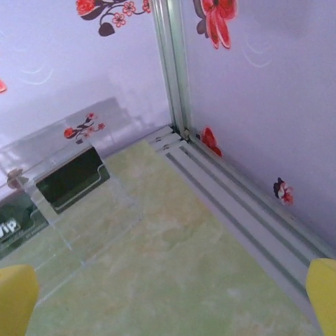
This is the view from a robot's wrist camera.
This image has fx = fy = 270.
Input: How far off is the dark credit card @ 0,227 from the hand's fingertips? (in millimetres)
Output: 291
